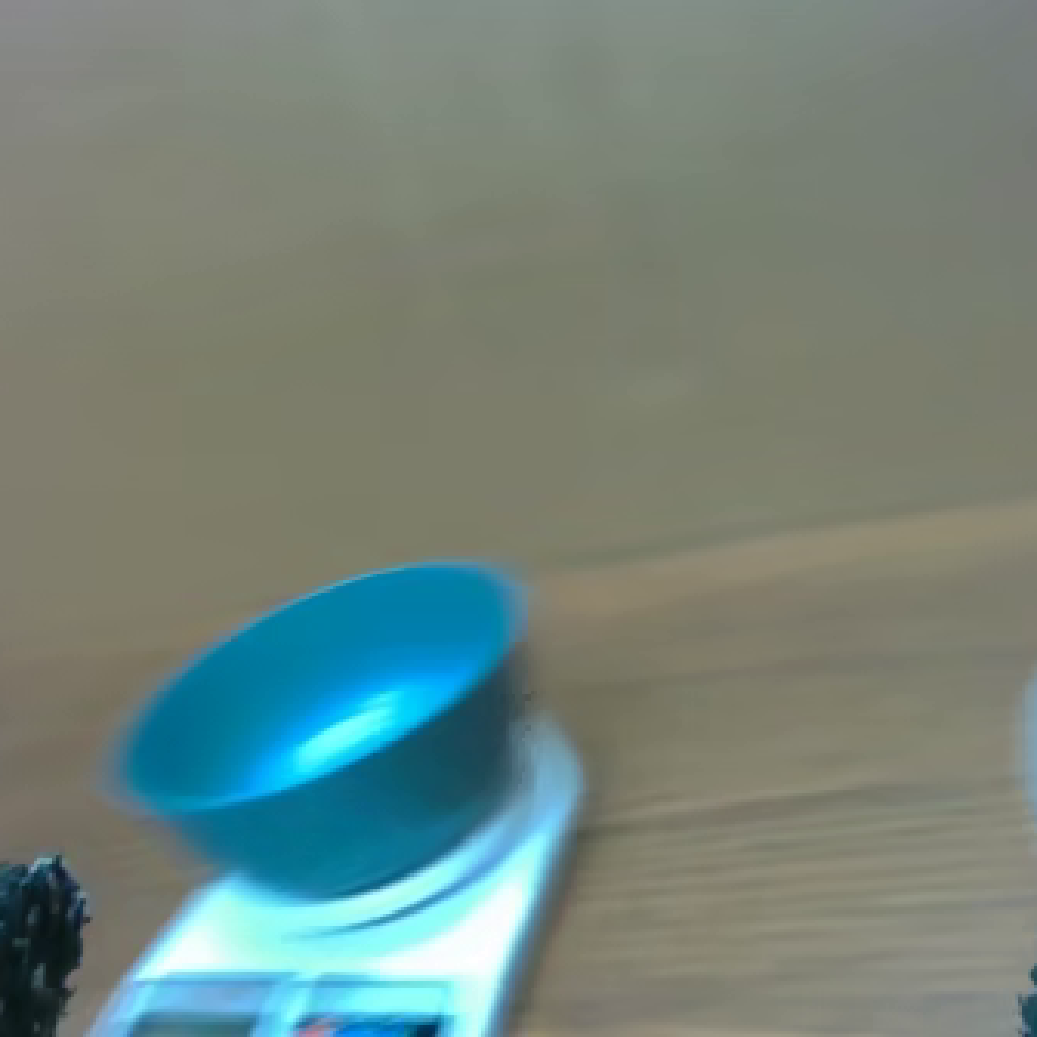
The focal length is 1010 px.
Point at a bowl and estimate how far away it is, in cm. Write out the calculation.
Location: (353, 773)
Edges: (160, 814), (521, 669)
Apparent size = sqrt((521 - 160)**2 + (814 - 669)**2) = 389 px
Actual size ~ 13.3 cm
Distance from the camera = focal length * actual size / apparent size = 1010 * 13.3 / 389 = 34.5 cm
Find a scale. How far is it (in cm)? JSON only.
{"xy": [300, 1004], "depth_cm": 35.0}
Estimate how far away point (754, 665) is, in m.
0.50
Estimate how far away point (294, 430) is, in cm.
71.7
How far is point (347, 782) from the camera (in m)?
0.33
